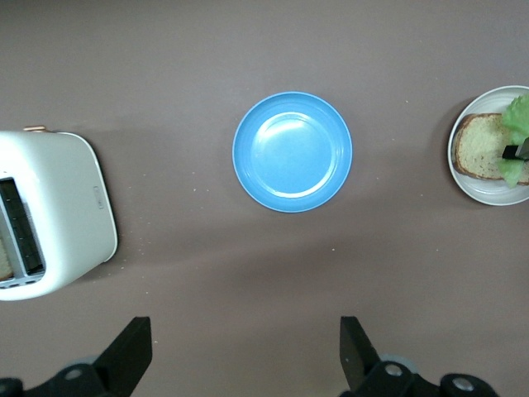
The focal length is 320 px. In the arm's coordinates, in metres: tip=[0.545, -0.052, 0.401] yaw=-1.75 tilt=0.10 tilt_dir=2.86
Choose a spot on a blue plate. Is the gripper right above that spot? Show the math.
Blue plate: at (293, 145)
Going straight down, the gripper lands at: (263, 195)
Gap right in the picture ≈ 0.052 m
Gap up in the picture ≈ 0.085 m
Picture right, in the arm's axes = (cos(yaw), sin(yaw)) = (cos(-1.75), sin(-1.75)) = (-0.178, -0.984)
Picture up, in the arm's axes = (-sin(yaw), cos(yaw)) = (0.984, -0.178)
Move = gap right * picture right + gap up * picture up = 0.052 * (-0.178, -0.984) + 0.085 * (0.984, -0.178) = (0.074, -0.066) m
Target = tip + move = (0.545, -0.052) + (0.074, -0.066) = (0.619, -0.118) m
Distance to move = sqrt(0.074^2 + (-0.066)^2) = 0.099 m
Lined up (within 0.02 m)? 0.099 >= 0.02, so no
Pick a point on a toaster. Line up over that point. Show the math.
Toaster: at (58, 225)
Going straight down, the gripper lands at: (263, 195)
Gap right in the picture ≈ -0.269 m
Gap up in the picture ≈ -0.010 m
Picture right, in the arm's axes = (cos(yaw), sin(yaw)) = (cos(-1.75), sin(-1.75)) = (-0.178, -0.984)
Picture up, in the arm's axes = (-sin(yaw), cos(yaw)) = (0.984, -0.178)
Move = gap right * picture right + gap up * picture up = -0.269 * (-0.178, -0.984) + (-0.010) * (0.984, -0.178) = (0.038, 0.266) m
Target = tip + move = (0.545, -0.052) + (0.038, 0.266) = (0.583, 0.214) m
Distance to move = sqrt(0.038^2 + 0.266^2) = 0.269 m
Lined up to begin with (within 0.02 m)? 0.269 >= 0.02, so no
